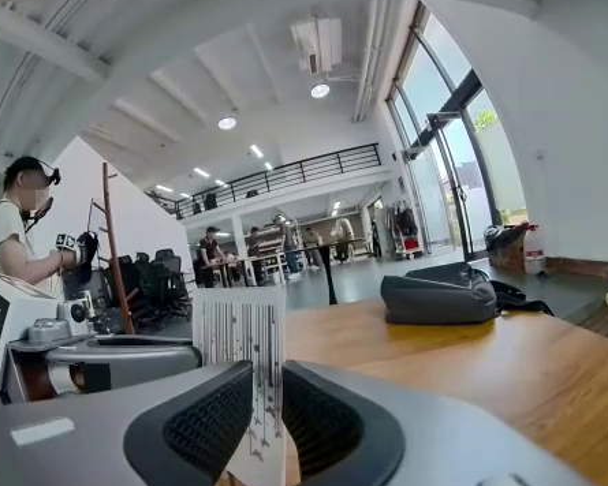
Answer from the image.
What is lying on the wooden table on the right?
A dark grey bag
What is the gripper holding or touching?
It seems to have a flat white piece with dark vertical stripes between its fingers.
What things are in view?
A wooden table, a dark grey bag, a coat stand, office chairs, several people, a balcony railing, ceiling lights and tall windows are in view.
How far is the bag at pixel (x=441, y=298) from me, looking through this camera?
Approximately 1.6 ft.
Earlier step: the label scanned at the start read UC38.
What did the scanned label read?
The scanned label read UC38.
